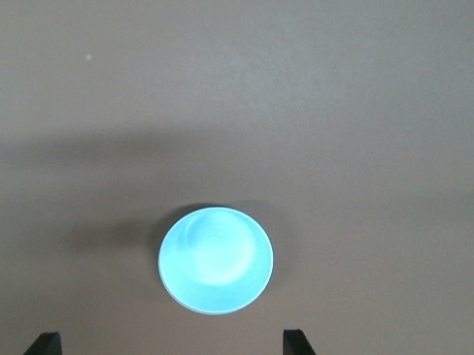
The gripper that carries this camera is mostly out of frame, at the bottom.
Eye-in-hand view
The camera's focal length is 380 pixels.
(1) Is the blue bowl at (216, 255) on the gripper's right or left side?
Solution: Right
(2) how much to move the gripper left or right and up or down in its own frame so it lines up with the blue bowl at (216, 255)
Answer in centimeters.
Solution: 3.4 cm to the right, 3.4 cm down
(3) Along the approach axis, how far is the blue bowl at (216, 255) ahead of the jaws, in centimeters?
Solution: Around 26.8 cm
